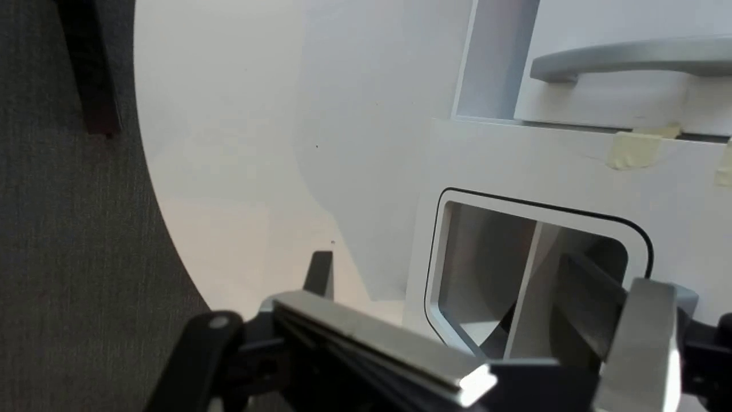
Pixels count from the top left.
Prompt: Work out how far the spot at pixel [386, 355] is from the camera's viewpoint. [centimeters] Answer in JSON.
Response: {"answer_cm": 8.6}

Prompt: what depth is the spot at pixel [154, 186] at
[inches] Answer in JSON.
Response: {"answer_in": 15.9}

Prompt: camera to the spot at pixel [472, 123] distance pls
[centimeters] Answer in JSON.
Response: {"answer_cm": 34.5}

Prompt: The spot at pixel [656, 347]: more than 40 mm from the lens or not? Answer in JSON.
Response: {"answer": true}

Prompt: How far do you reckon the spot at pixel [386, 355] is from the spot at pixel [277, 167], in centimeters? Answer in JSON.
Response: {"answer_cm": 37.0}

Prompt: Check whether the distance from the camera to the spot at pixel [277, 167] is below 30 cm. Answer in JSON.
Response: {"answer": false}

